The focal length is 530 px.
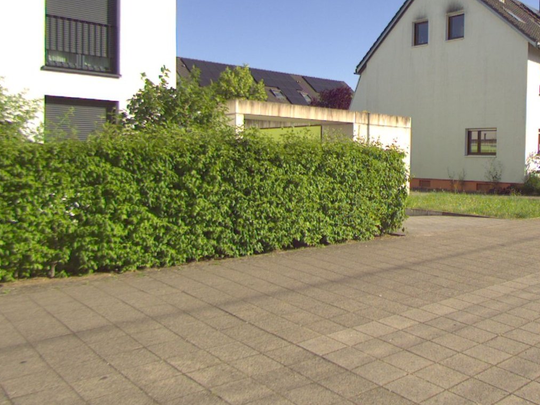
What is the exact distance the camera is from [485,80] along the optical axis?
22.8m

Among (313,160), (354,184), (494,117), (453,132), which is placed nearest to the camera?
(313,160)

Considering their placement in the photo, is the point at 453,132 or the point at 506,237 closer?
the point at 506,237

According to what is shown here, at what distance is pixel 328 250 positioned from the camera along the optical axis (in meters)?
7.51

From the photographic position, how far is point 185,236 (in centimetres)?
689

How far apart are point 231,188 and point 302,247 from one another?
1.36 meters

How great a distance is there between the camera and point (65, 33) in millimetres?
11480

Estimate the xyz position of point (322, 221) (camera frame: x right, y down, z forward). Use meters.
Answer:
(0.82, 0.28, 8.10)

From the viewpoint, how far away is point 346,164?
822 cm

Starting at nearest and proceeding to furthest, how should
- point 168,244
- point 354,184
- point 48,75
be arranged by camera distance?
point 168,244 < point 354,184 < point 48,75

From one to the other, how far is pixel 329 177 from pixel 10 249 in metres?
4.18

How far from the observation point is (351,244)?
7.93 metres

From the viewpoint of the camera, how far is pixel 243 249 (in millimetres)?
7459

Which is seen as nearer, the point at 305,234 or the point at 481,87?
the point at 305,234

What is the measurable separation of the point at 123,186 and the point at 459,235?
552 centimetres

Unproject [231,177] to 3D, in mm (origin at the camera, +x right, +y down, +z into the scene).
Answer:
(-491, -324, 7129)

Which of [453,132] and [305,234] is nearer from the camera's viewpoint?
[305,234]

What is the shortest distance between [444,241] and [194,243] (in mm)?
3954

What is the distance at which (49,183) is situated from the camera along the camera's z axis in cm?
607

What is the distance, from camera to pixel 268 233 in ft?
24.8

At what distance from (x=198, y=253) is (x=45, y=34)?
663cm

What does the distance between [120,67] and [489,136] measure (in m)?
20.0

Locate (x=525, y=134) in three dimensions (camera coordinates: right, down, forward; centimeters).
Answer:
(1106, -282, 2143)
